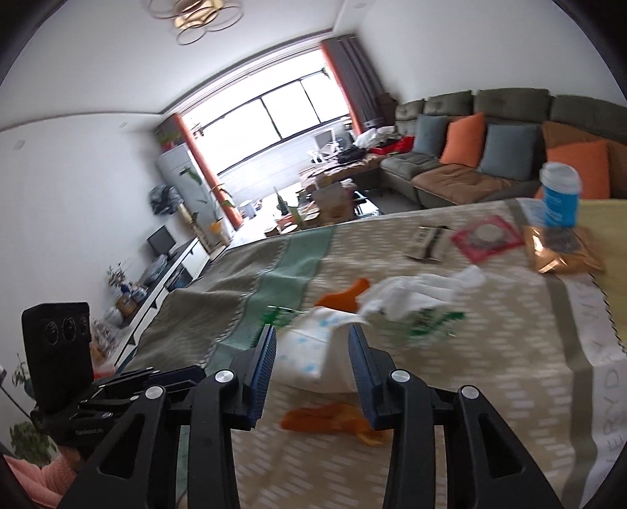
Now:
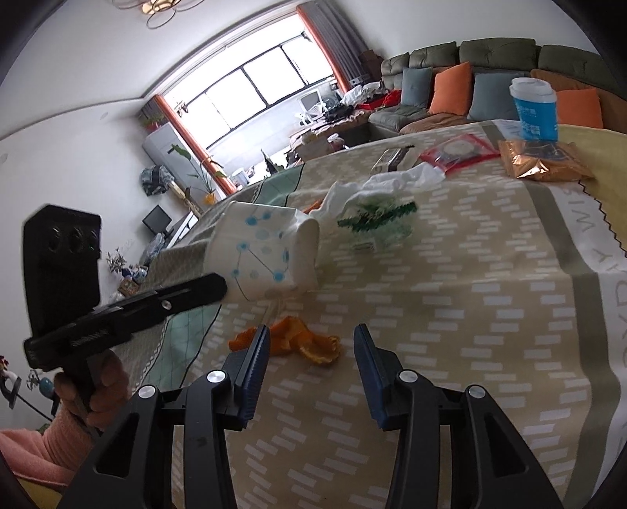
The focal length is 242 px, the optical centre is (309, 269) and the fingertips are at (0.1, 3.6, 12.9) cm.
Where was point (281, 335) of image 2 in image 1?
[329, 416]
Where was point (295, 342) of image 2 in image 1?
[349, 424]
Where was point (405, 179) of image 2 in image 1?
[458, 286]
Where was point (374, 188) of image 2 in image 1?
[429, 292]
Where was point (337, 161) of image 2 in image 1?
[371, 231]
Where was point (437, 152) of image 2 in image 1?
[467, 234]
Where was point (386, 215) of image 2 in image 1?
[439, 322]
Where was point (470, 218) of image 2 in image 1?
[497, 314]
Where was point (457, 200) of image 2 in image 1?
[487, 294]
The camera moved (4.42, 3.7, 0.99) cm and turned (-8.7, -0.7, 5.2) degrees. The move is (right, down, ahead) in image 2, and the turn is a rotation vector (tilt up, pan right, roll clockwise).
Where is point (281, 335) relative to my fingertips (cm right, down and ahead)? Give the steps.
Match in image 1: (329, 416)
Lens distortion: too large to triangulate
Depth ≈ 15.0 cm
Right of the camera = (x − centre x) × depth ÷ focal length = (281 − 309) × 15.0 ÷ 242 = -1.7 cm
Down from the camera = (y − centre y) × depth ÷ focal length = (335 − 269) × 15.0 ÷ 242 = 4.1 cm
From the fingertips = (right, down, depth) − fingertips = (-1.7, 4.1, 15.0) − (0.1, 3.6, 12.9) = (-1.8, 0.5, 2.1) cm
Between the fingers? no
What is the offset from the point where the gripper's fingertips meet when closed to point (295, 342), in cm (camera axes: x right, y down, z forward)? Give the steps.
Match in image 1: (349, 424)
Lens distortion: too large to triangulate
Depth ≈ 13.9 cm
Right of the camera = (x − centre x) × depth ÷ focal length = (295 − 309) × 13.9 ÷ 242 = -0.8 cm
Down from the camera = (y − centre y) × depth ÷ focal length = (342 − 269) × 13.9 ÷ 242 = 4.2 cm
From the fingertips = (right, down, depth) − fingertips = (-0.8, 4.2, 13.9) − (0.1, 3.6, 12.9) = (-0.9, 0.6, 1.0) cm
Between the fingers? maybe
